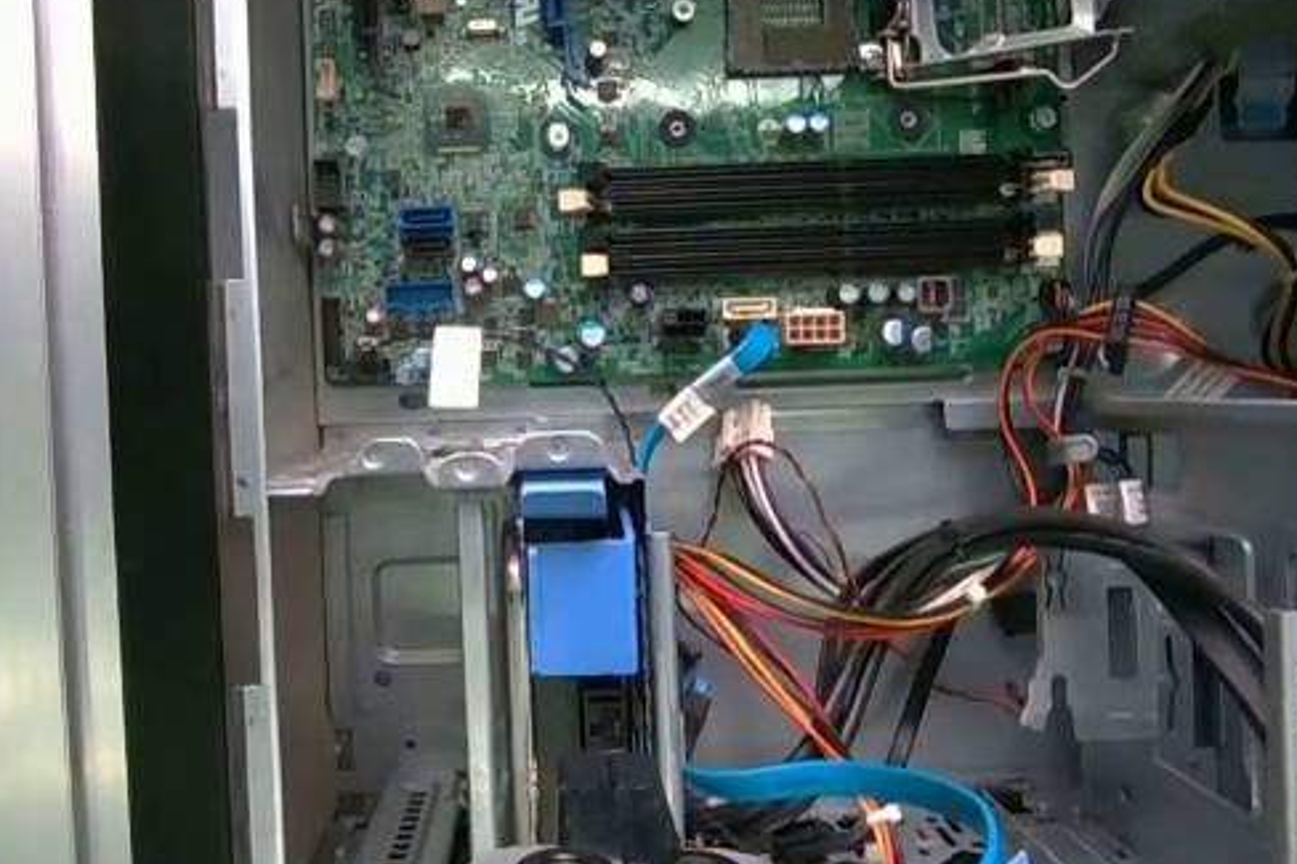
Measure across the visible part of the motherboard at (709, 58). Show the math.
True span ≈ 22.0 cm
Opposite edges: (312, 67), (1003, 53)
Span in the image = sqrt((1003 - 312)^2 + (67 - 53)^2) = 691 px
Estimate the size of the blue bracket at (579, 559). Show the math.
True span ≈ 4.0 cm
Opposite edges: (574, 475), (588, 676)
Span in the image = sqrt((588 - 574)^2 + (676 - 475)^2) = 201 px
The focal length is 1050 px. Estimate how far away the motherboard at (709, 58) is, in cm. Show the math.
Depth = focal length * true span / span in the image = 1050 * 22.0 / 691 = 33.4 cm
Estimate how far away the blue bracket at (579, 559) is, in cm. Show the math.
Depth = focal length * true span / span in the image = 1050 * 4.0 / 201 = 20.9 cm
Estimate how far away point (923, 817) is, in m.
0.33
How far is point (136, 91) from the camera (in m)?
0.19
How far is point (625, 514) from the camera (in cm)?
21.3
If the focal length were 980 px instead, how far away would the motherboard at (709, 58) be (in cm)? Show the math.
Depth = focal length * true span / span in the image = 980 * 22.0 / 691 = 31.2 cm
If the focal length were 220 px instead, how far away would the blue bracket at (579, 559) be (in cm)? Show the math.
Depth = focal length * true span / span in the image = 220 * 4.0 / 201 = 4.4 cm
